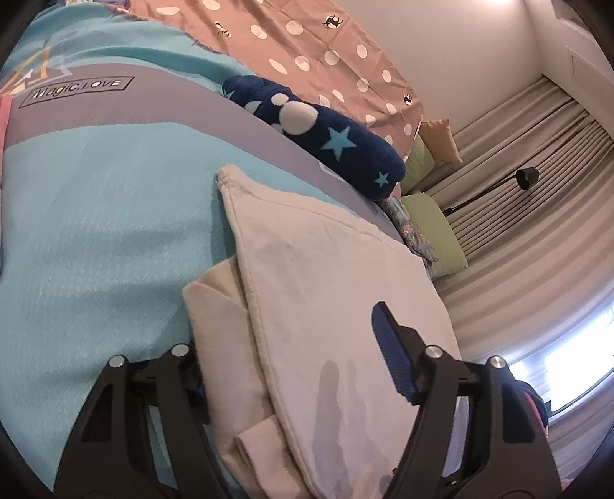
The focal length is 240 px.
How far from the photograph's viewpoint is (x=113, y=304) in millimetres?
72

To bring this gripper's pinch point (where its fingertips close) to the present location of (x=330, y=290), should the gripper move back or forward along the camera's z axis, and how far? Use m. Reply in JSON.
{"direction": "forward", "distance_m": 0.029}

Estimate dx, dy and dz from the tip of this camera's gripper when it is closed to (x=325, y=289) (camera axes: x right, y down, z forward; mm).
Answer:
(12, -4, 25)

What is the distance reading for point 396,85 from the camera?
0.94 m

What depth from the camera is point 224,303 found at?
97 mm

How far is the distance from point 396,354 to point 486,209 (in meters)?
1.55

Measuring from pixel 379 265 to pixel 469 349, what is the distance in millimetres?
1345

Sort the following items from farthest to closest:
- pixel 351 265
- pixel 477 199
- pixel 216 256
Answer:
pixel 477 199, pixel 351 265, pixel 216 256

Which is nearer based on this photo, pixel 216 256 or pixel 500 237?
pixel 216 256

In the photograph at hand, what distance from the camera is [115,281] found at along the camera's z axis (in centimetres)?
7.7

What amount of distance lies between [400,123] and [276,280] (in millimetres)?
1224

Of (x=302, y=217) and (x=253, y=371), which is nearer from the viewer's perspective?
(x=253, y=371)

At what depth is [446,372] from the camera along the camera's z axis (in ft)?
0.20

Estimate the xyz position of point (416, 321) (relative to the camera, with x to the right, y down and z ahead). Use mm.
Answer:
(137, 99, 264)

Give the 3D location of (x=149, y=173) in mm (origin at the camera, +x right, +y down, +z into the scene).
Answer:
(-95, -42, 114)

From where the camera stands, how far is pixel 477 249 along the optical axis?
45.41 inches

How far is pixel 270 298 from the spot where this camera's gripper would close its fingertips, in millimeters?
25

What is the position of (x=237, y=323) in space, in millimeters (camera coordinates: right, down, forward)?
(-31, 35, 96)

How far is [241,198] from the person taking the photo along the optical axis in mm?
140

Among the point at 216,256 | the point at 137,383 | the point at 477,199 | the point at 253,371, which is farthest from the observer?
the point at 477,199

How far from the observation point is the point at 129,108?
0.13 m

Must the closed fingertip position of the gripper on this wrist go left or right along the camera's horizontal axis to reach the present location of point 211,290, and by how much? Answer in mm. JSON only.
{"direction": "left", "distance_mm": 42}

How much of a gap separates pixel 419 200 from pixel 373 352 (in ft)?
4.51

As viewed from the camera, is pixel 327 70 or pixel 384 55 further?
pixel 384 55

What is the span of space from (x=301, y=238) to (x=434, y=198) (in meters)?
1.59

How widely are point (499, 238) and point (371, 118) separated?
1.02m

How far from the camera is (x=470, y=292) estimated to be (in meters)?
1.16
